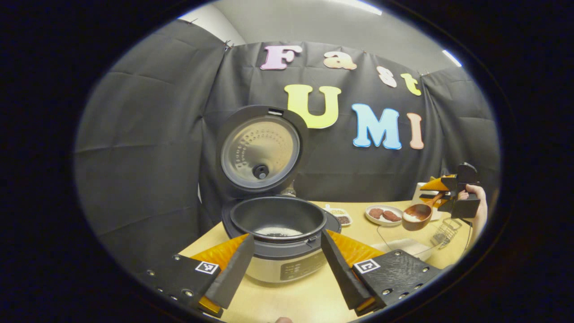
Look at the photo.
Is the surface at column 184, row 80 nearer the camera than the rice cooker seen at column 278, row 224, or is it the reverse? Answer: It looks like the rice cooker seen at column 278, row 224 is nearer.
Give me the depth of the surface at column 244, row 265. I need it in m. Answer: Close to 0.092 m.
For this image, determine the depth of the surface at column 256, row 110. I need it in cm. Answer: Around 27.8 cm.
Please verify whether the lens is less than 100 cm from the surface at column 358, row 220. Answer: Yes
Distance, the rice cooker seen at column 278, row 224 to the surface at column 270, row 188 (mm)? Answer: It comes to 126 mm.
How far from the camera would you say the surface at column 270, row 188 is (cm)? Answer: 41.9 cm or so.
